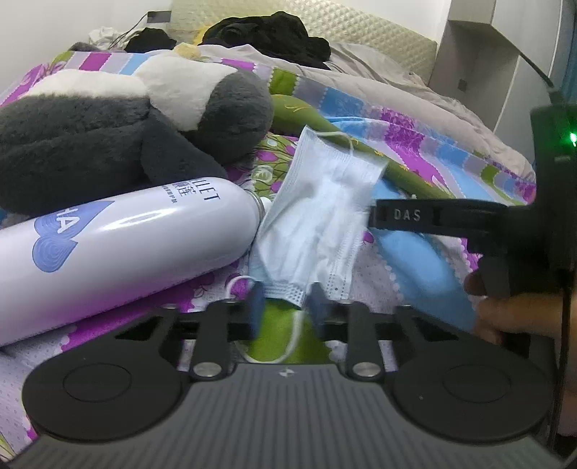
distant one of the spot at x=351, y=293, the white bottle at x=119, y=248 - The spot at x=351, y=293.
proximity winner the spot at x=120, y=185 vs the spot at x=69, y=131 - The spot at x=69, y=131.
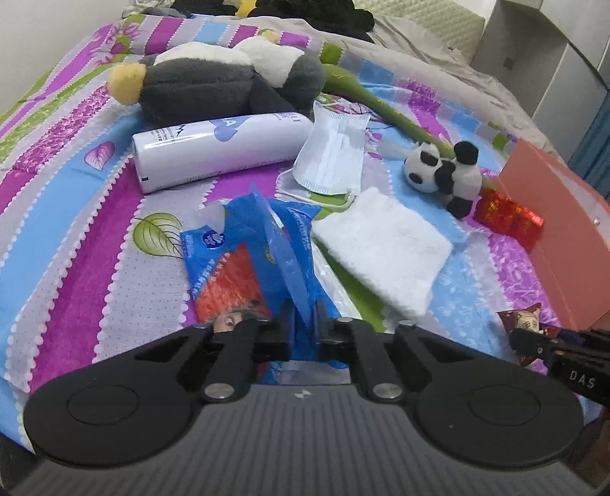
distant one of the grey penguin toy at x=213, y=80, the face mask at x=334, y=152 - The face mask.
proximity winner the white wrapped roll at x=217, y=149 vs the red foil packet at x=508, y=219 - The white wrapped roll.
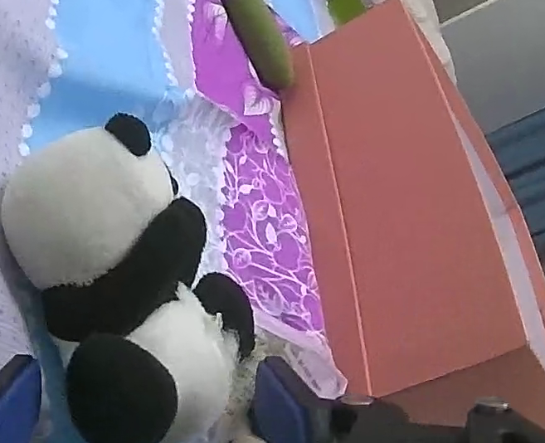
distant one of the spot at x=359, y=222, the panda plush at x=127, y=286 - The spot at x=359, y=222.
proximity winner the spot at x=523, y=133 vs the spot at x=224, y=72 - The spot at x=224, y=72.
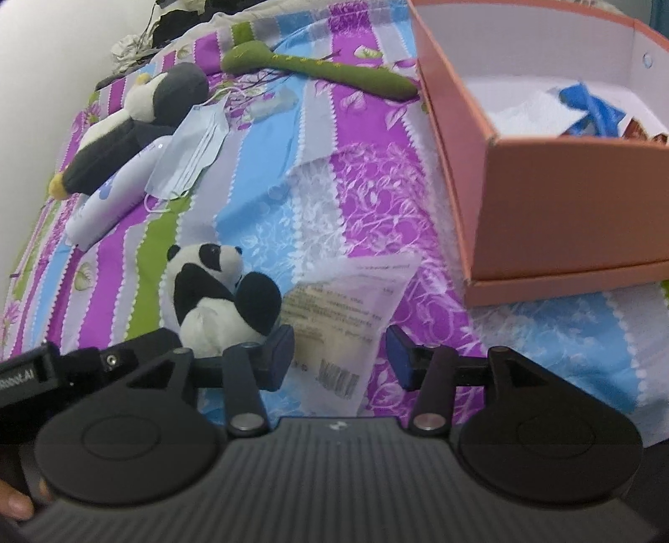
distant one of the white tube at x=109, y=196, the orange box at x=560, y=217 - The white tube.
